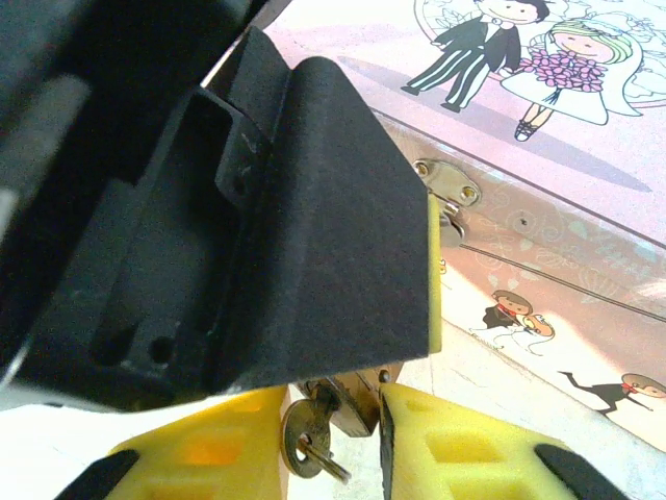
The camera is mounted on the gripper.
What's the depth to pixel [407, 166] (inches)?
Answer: It's about 3.2 inches away.
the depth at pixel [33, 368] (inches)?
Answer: Somewhere near 1.4 inches.
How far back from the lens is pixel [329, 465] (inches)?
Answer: Around 3.3 inches.
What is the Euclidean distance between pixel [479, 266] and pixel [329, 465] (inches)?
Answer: 3.4 inches or so.
